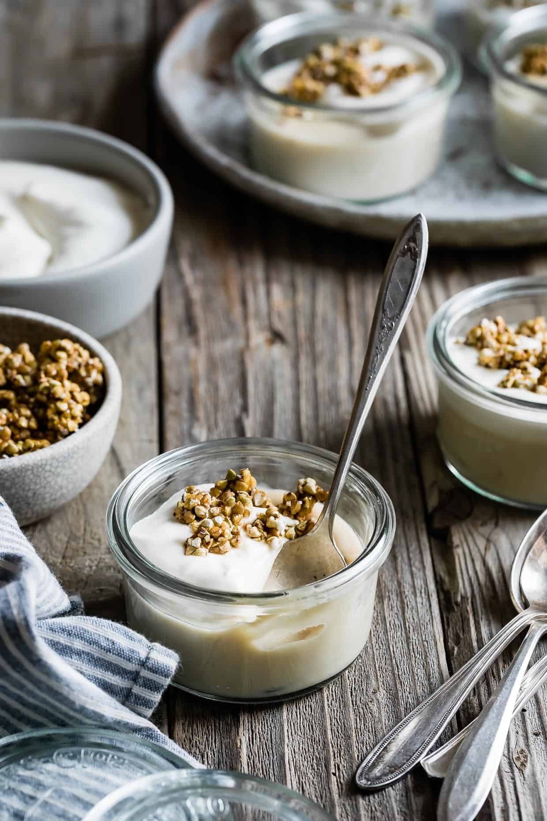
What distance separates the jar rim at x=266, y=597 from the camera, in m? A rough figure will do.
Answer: 0.47 metres
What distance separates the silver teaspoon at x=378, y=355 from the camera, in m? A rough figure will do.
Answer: 0.51 metres
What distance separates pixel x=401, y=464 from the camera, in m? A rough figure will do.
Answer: 0.61 metres
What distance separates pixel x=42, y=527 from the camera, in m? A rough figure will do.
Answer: 0.57 metres
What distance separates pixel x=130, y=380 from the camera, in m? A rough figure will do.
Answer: 0.65 metres
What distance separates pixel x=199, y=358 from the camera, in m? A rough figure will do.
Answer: 0.67 metres
